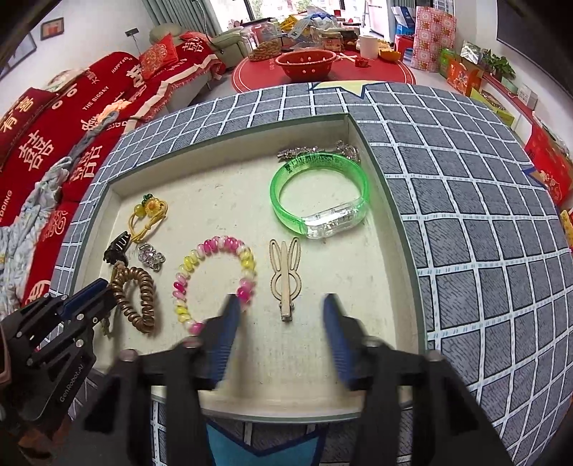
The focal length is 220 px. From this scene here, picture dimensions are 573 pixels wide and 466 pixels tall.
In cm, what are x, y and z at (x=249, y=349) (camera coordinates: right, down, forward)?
(-1.9, 6.5, 12.5)

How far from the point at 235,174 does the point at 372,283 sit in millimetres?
150

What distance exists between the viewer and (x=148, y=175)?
0.680 ft

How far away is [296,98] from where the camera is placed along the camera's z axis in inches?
9.91

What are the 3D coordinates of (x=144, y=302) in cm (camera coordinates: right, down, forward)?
(-10.2, 4.3, 13.9)

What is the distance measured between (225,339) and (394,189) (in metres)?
0.160

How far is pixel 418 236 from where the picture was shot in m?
0.136

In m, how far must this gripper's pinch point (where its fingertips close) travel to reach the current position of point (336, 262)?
0.044

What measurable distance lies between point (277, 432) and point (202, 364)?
0.081 meters

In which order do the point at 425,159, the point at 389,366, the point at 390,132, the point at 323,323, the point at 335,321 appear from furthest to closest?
the point at 390,132, the point at 425,159, the point at 323,323, the point at 335,321, the point at 389,366

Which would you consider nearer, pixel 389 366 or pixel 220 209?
pixel 389 366

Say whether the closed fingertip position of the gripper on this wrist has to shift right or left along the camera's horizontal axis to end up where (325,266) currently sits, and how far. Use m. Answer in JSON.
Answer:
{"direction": "right", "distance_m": 0.028}

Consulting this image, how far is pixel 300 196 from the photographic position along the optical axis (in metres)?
0.168

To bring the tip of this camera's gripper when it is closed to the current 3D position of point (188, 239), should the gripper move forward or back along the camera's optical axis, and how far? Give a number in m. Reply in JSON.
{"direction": "forward", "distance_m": 0.043}

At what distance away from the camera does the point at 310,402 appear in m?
0.104

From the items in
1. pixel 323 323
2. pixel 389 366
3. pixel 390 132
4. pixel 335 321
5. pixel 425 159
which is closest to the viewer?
pixel 389 366

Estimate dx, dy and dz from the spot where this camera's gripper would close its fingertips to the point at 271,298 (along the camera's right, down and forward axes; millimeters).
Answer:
(-6, -3, 8)

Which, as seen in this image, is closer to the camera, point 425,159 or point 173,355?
point 173,355

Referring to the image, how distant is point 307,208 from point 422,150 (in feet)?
0.449

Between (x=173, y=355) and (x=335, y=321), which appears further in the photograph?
(x=335, y=321)

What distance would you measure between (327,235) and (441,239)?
8.8 cm

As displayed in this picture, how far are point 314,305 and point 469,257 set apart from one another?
122 millimetres

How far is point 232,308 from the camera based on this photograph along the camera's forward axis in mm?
111

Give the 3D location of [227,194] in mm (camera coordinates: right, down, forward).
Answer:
(-46, -44, 186)

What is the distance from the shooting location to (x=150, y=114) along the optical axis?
87.5cm

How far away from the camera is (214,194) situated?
189mm

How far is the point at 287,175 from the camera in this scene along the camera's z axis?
0.174 meters
